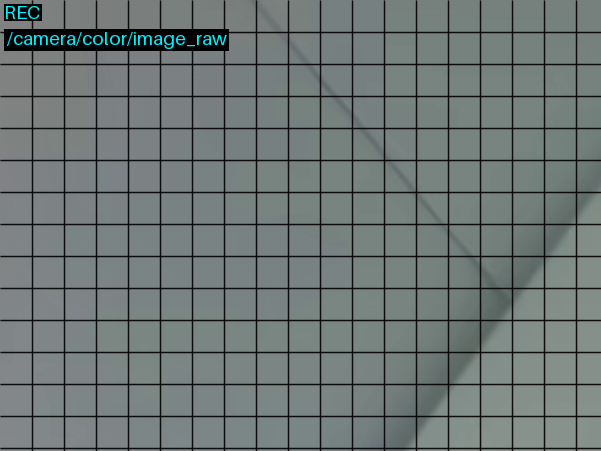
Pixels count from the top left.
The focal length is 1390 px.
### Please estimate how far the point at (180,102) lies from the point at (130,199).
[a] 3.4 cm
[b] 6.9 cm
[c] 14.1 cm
[b]

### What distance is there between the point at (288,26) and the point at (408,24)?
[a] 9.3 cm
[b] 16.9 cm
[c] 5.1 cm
[a]

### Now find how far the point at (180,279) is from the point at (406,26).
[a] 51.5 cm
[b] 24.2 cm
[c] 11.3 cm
[b]

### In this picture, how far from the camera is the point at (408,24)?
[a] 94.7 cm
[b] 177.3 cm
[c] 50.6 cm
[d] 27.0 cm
[a]

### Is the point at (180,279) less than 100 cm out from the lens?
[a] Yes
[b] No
[a]

